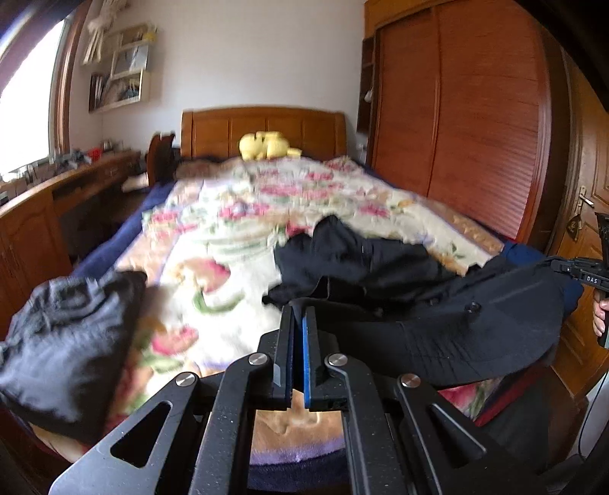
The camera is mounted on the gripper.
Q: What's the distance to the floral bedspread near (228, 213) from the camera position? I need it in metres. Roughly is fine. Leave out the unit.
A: 0.8
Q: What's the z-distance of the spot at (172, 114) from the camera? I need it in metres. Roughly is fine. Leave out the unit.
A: 1.5
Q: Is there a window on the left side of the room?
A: Yes, there is a bright window at the upper left.
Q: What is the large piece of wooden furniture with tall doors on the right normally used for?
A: It is normally used for storing clothes and other belongings.
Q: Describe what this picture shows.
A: A bedroom seen from behind a black gripper, with a dark garment lying on a flower-patterned bed cover, a yellow plush-looking item near the wooden headboard, and wooden furniture on both sides.
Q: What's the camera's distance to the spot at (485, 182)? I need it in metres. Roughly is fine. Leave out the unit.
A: 0.8
